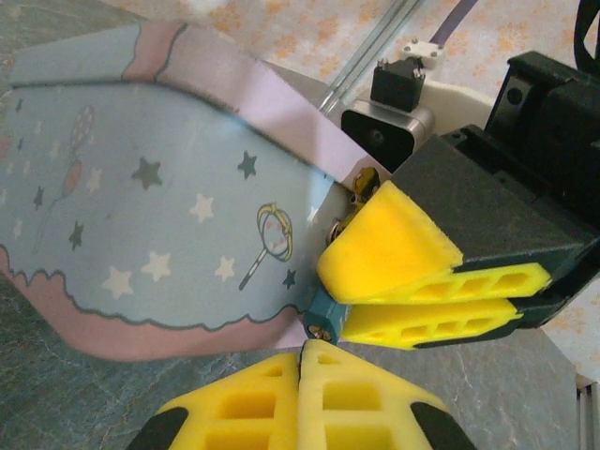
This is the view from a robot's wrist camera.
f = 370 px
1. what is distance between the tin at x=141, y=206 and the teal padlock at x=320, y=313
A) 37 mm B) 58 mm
B)
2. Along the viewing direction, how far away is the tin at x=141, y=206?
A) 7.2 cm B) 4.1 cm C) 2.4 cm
A)
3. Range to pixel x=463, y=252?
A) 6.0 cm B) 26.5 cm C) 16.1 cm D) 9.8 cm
D)
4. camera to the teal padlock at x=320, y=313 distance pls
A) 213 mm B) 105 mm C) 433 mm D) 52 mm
B)
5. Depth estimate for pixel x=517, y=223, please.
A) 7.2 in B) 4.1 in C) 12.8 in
B)
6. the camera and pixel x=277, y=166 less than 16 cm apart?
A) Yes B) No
A)
